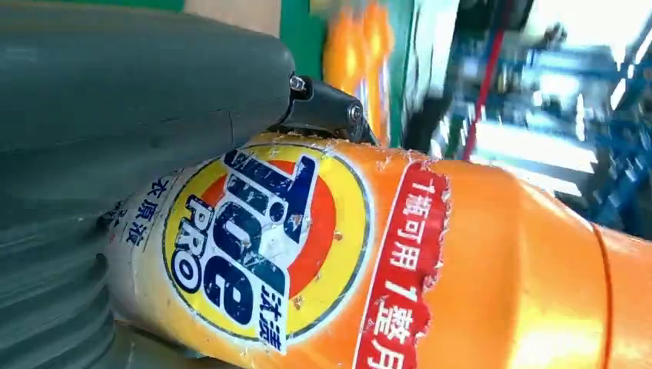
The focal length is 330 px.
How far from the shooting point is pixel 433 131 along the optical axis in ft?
3.083
